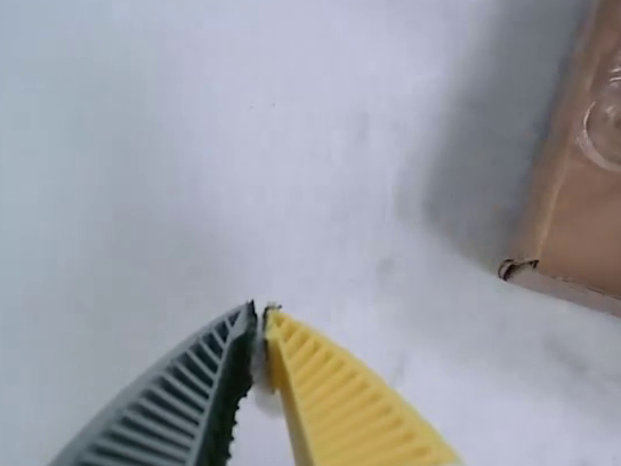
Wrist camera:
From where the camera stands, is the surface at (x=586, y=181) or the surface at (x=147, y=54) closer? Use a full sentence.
Out of the surface at (x=586, y=181) and the surface at (x=147, y=54), closest to the camera is the surface at (x=586, y=181).
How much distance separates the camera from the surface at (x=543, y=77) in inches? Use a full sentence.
The surface at (x=543, y=77) has a depth from the camera of 7.6 inches.
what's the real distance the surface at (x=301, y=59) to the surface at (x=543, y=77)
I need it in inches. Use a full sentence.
The segment joining the surface at (x=301, y=59) and the surface at (x=543, y=77) has a length of 3.5 inches.
